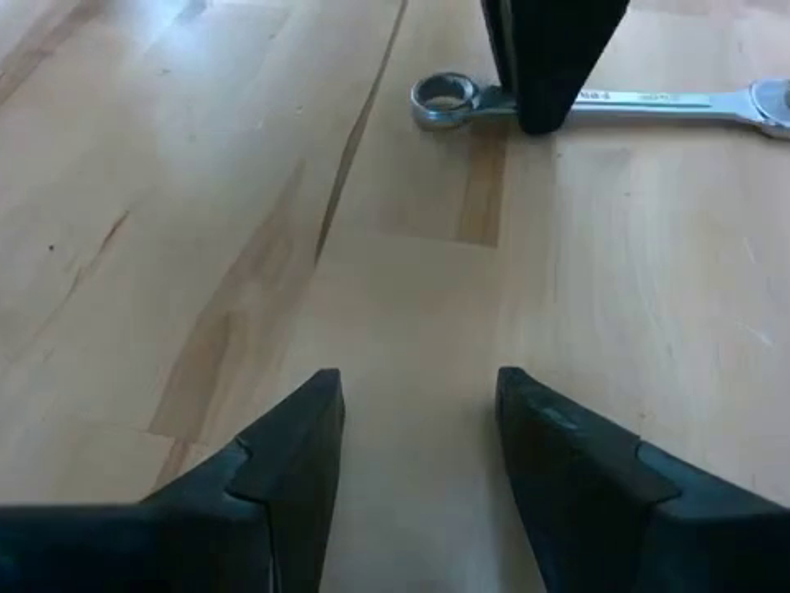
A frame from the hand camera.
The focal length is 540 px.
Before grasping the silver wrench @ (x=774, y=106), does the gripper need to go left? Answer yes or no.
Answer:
no
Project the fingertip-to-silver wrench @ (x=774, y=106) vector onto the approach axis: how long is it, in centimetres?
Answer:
about 6.2cm
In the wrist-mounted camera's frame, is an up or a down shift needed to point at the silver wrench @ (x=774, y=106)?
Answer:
up
